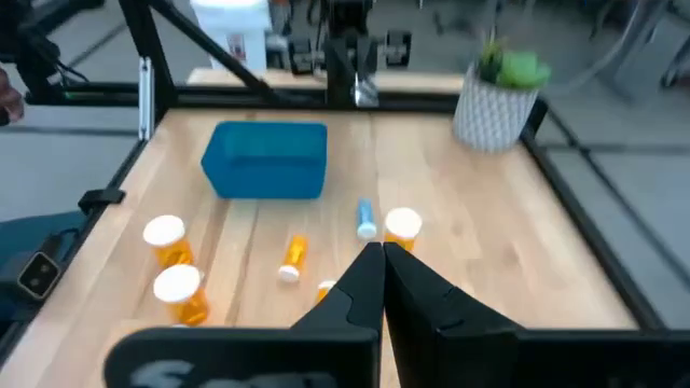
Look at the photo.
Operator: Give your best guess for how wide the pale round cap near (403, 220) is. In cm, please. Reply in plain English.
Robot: The width of the pale round cap near (403, 220) is 4.3 centimetres.
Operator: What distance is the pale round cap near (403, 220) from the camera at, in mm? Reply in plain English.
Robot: In camera coordinates, the pale round cap near (403, 220) has a depth of 444 millimetres.
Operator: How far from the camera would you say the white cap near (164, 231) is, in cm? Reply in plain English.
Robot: The white cap near (164, 231) appears at a camera distance of 41.6 centimetres.
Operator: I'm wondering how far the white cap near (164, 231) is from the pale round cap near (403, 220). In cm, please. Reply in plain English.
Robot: The vector from the pale round cap near (403, 220) to the white cap near (164, 231) has a length of 29.1 centimetres.
